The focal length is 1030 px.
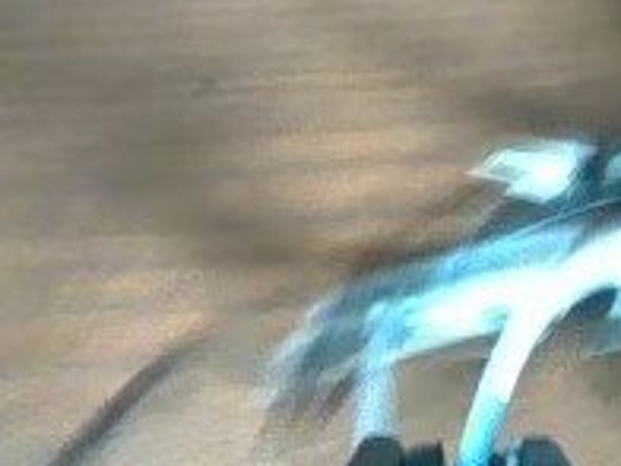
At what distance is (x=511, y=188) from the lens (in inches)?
13.43

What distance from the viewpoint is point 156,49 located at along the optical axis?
1.030 feet

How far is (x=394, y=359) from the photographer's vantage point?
0.314 metres

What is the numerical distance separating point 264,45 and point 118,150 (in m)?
0.057

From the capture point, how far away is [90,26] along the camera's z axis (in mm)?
309

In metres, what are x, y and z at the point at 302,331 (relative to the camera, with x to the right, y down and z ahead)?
(-0.001, 0.028, 0.308)

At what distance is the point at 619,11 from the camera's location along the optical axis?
1.222 ft

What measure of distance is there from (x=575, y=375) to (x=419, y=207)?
0.075 metres

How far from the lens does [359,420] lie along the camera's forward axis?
1.006ft

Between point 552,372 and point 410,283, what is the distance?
0.184 feet

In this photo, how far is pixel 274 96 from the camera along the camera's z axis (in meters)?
0.322

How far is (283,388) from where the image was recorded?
30.2cm

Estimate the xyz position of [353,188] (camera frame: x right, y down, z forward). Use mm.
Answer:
(14, -14, 323)

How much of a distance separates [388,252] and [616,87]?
0.372ft

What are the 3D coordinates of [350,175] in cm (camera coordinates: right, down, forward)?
(1.3, -1.8, 32.4)

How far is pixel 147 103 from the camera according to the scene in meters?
0.309
